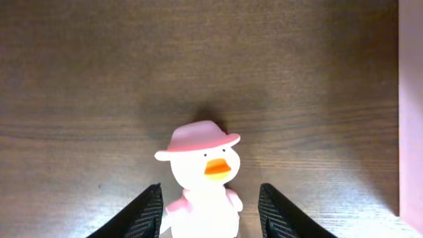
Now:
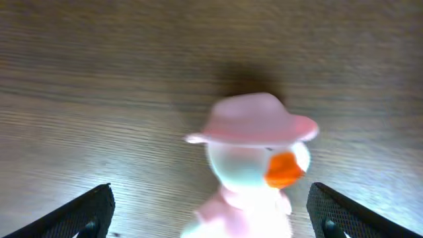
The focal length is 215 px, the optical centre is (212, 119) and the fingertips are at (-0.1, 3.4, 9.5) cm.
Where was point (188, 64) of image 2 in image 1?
[157, 104]
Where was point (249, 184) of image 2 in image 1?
[197, 181]
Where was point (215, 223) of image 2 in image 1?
[178, 213]
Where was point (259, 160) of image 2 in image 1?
[200, 164]
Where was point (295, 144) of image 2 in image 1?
[225, 151]
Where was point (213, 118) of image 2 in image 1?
[172, 140]
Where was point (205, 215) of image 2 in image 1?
[170, 208]
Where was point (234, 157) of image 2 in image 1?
[184, 164]
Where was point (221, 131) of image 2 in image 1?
[176, 148]
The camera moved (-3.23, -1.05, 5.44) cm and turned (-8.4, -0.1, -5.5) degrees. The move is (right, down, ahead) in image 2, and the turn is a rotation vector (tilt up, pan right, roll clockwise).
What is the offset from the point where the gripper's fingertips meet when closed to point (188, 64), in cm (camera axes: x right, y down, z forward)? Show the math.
Same point in image 1: (157, 104)
Lens distortion: small
Without the rotation = (157, 104) rotated by (8.4, 0.1, 5.5) degrees = (159, 66)
Disparity in x = 159 - 188 = -29 px
Pixels from centre = 159 - 212 = -53 px
Depth = (focal length * move right - pixels from centre * move ahead) / disparity = (215 * (-3.23) - (-53) * 5.44) / (-29) = (-694.45 - (-288.32)) / (-29) = -406.13 / (-29) = 14.0 cm
Right of the camera = (x - centre x) * depth / focal length = (188 - 212) * 14.0 / 215 = -1.6 cm
Down from the camera = (y - centre y) * depth / focal length = (64 - 119) * 14.0 / 215 = -3.6 cm
From the fingertips = (right, down, depth) - fingertips = (-1.6, -3.6, 14.0) - (-0.1, 3.4, 9.5) = (-1.5, -7.0, 4.5) cm
If I closed now, would that point be between the fingertips? no
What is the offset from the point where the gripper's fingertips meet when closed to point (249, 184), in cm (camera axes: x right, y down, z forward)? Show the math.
Same point in image 1: (197, 181)
Lens distortion: small
Without the rotation = (197, 181) rotated by (8.4, 0.1, 5.5) degrees = (194, 146)
Disparity in x = 194 - 249 = -55 px
Pixels from centre = 194 - 212 = -18 px
Depth = (focal length * move right - pixels from centre * move ahead) / disparity = (215 * (-3.23) - (-18) * 5.44) / (-55) = (-694.45 - (-97.92)) / (-55) = -596.53 / (-55) = 10.8 cm
Right of the camera = (x - centre x) * depth / focal length = (249 - 212) * 10.8 / 215 = 1.9 cm
Down from the camera = (y - centre y) * depth / focal length = (184 - 119) * 10.8 / 215 = 3.3 cm
From the fingertips = (right, down, depth) - fingertips = (1.9, 3.3, 10.8) - (-0.1, 3.4, 9.5) = (2.0, -0.1, 1.3) cm
If I closed now, would that point be between the fingertips? maybe
